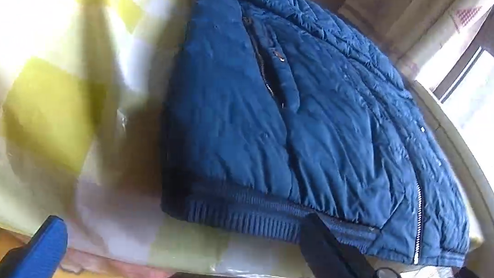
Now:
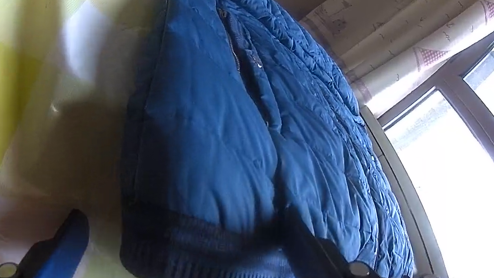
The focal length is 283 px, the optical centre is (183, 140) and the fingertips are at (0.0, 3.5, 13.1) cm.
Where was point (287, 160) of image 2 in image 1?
[298, 132]
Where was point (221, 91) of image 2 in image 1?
[227, 88]
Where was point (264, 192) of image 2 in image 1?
[271, 157]
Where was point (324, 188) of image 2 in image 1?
[342, 153]
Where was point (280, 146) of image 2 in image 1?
[291, 121]
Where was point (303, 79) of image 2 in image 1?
[331, 64]
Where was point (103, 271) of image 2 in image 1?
[171, 234]
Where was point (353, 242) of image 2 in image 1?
[379, 201]
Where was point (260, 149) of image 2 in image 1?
[265, 125]
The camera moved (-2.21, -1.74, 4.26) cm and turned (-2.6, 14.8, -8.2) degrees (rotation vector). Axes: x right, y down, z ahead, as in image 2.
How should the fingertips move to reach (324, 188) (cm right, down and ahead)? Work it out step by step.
In image 1: (342, 153)
Lens distortion: too large to triangulate
Depth: about 15.4 cm
Right of the camera: about 8.5 cm
Down from the camera: about 2.9 cm
From the fingertips = (right, down, depth) - fingertips = (8.5, 2.9, 15.4) - (0.0, 3.5, 13.1) = (8.5, -0.6, 2.3) cm
Would the fingertips close on that exact spot? no
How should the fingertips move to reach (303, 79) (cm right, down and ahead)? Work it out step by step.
In image 1: (331, 64)
Lens distortion: too large to triangulate
Depth: about 27.9 cm
Right of the camera: about 12.9 cm
Down from the camera: about -6.5 cm
From the fingertips = (right, down, depth) - fingertips = (12.9, -6.5, 27.9) - (0.0, 3.5, 13.1) = (12.9, -10.0, 14.8) cm
Would the fingertips close on that exact spot? no
